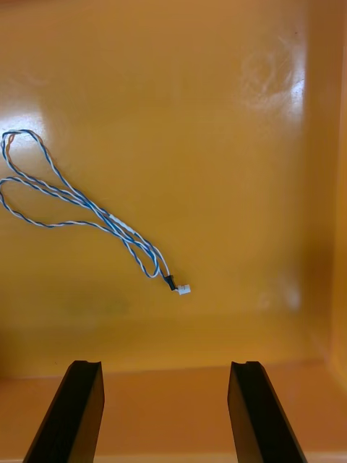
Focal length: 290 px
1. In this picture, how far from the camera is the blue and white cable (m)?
Roughly 0.199 metres
